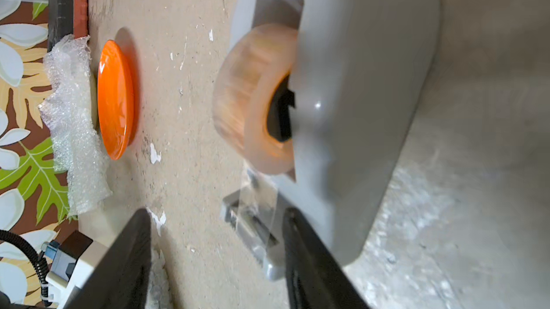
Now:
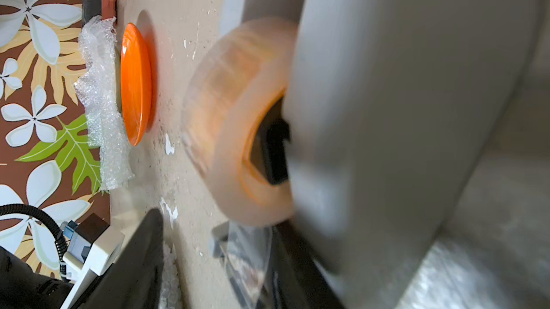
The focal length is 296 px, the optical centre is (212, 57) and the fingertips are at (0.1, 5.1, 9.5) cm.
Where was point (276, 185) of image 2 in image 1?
[283, 142]
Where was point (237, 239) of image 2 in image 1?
[248, 201]
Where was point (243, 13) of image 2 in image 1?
[253, 21]
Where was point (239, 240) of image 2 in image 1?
[249, 202]
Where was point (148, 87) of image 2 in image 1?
[131, 100]
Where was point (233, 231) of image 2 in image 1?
[244, 195]
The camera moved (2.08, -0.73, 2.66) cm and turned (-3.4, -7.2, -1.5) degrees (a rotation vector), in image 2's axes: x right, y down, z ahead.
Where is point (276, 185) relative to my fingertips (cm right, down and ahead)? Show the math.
In image 1: (283, 142)
Lens distortion: small
Corrected for the turn = (283, 142) rotated by (3.4, 7.2, 1.5) degrees = (320, 128)
Disparity in y = 128 − 185 = -57 px
Pixels from centre = 128 − 57 = 71 px
Depth = (focal length × move down − pixels from centre × move ahead) / disparity = (296 × (-0.73) − 71 × 2.66) / (-57) = (-216.08 − 188.86) / (-57) = -404.94 / (-57) = 7.1 cm
Right of the camera ≈ 1.5 cm
Down from the camera ≈ 2.9 cm
From the fingertips = (right, down, depth) − fingertips = (1.5, 2.9, 7.1) − (0.1, 5.1, 9.5) = (1.4, -2.2, -2.4) cm
Between the fingers? no
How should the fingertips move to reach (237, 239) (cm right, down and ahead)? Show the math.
In image 1: (248, 201)
Lens distortion: small
Corrected for the turn = (248, 201) rotated by (3.4, 7.2, 1.5) degrees = (281, 184)
Disparity in y = 184 − 239 = -55 px
Pixels from centre = 184 − 57 = 127 px
Depth = (focal length × move down − pixels from centre × move ahead) / disparity = (296 × (-0.73) − 127 × 2.66) / (-55) = (-216.08 − 337.82) / (-55) = -553.9 / (-55) = 10.1 cm
Right of the camera ≈ 0.9 cm
Down from the camera ≈ 5.8 cm
From the fingertips = (right, down, depth) − fingertips = (0.9, 5.8, 10.1) − (0.1, 5.1, 9.5) = (0.8, 0.7, 0.6) cm
Between the fingers? yes
